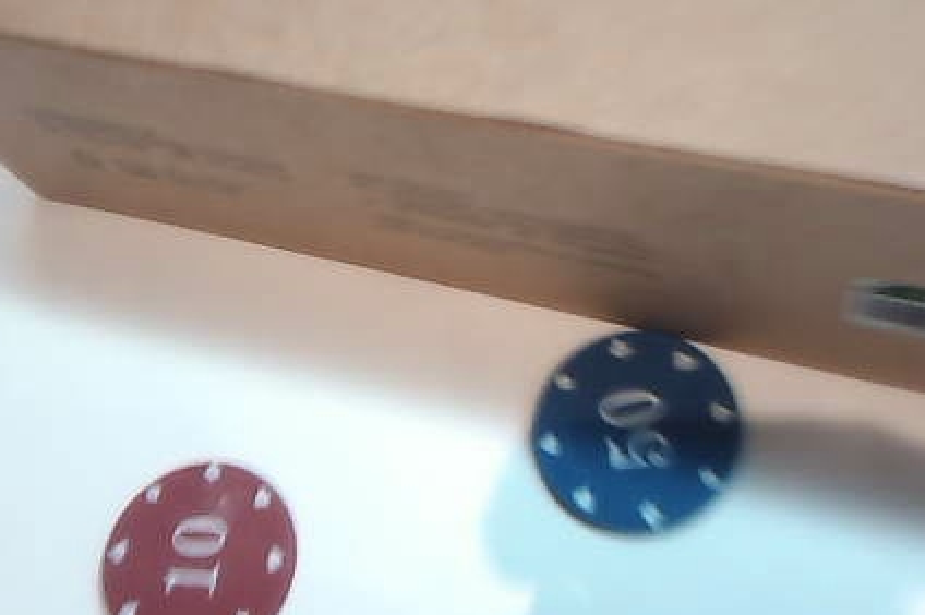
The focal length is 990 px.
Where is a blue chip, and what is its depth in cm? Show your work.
Position in the image: (635, 432)
Opposite edges: (539, 476), (732, 391)
Size in the image = √((732 − 539)² + (476 − 391)²) = 211 px
Real size ≈ 3.9 cm
Distance = focal length × real size / size in the image = 990 × 3.9 / 211 = 18.3 cm
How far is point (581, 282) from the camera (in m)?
0.180
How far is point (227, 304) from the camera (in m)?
0.212
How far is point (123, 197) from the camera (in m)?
0.214
